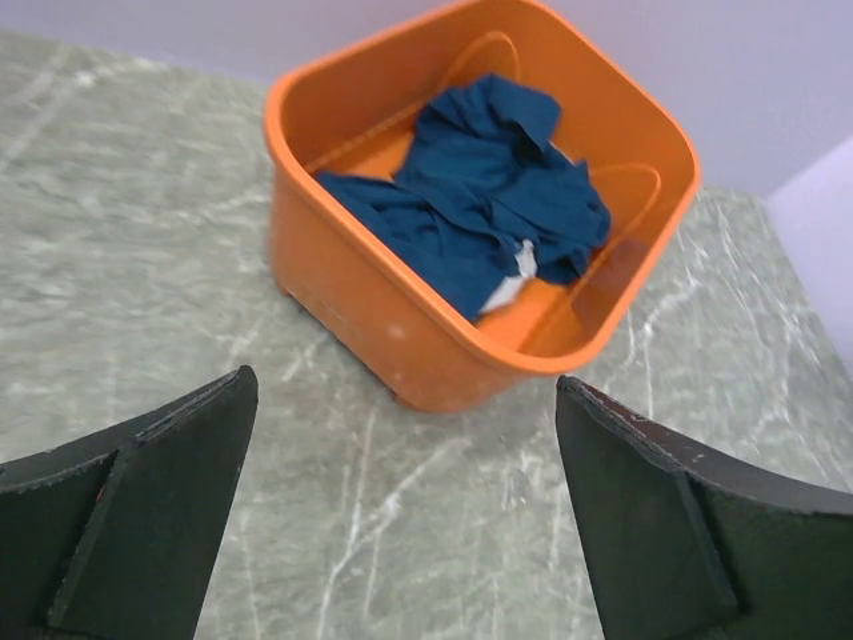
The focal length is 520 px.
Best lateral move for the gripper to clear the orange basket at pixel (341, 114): right.
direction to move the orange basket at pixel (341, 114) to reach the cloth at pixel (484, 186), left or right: right
